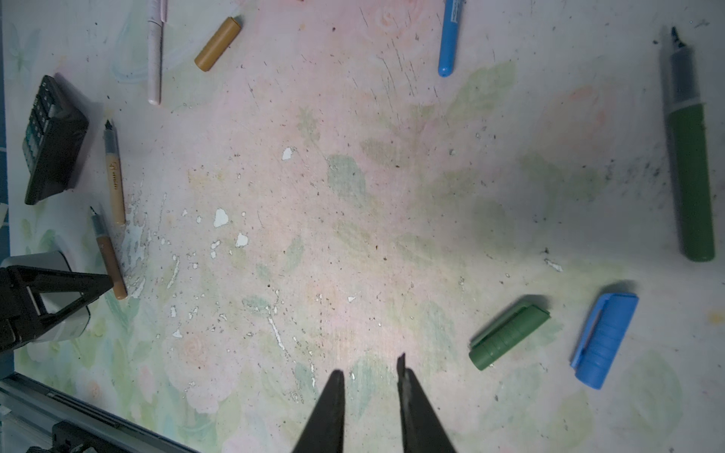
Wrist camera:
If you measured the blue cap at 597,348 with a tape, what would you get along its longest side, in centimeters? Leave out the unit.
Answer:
5.6
